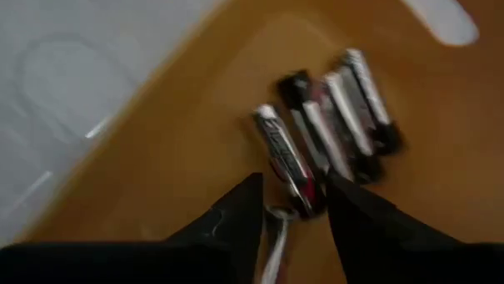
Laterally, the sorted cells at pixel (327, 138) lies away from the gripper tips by 1.3 cm to the right.
